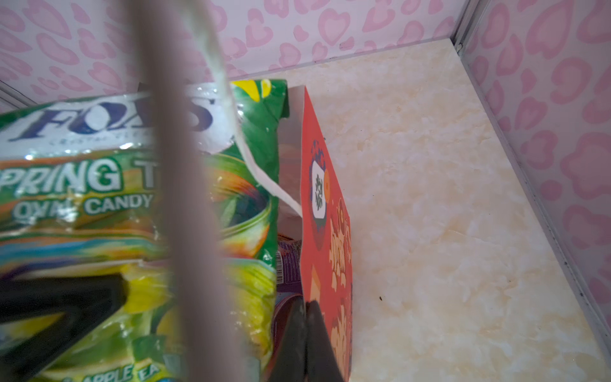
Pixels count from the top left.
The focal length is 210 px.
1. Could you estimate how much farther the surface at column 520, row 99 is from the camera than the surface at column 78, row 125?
The front-to-back separation from the surface at column 78, row 125 back to the surface at column 520, row 99 is 303 millimetres.
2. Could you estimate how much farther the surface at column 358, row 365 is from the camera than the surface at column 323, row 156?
The front-to-back separation from the surface at column 323, row 156 back to the surface at column 358, row 365 is 139 millimetres.
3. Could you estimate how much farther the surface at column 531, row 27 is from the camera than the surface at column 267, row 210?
The front-to-back separation from the surface at column 267, row 210 back to the surface at column 531, row 27 is 264 millimetres.
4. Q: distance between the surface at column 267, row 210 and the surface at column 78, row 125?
The real-world distance between the surface at column 267, row 210 and the surface at column 78, row 125 is approximately 92 millimetres.
